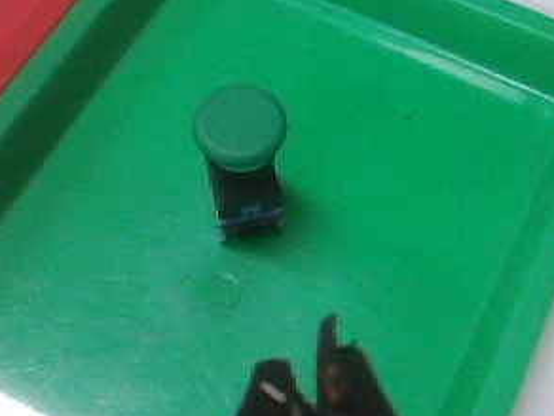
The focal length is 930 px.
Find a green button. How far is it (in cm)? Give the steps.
Location: (240, 124)
Edges: (194, 128), (285, 128)
Size in pixels = 285 − 194 = 91 px
Real size ≈ 3.6 cm
Distance from the camera = focal length × real size / size in pixels = 930 × 3.6 / 91 = 36.8 cm
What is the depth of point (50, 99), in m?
0.439
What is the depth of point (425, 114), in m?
0.469
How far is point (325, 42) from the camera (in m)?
0.489
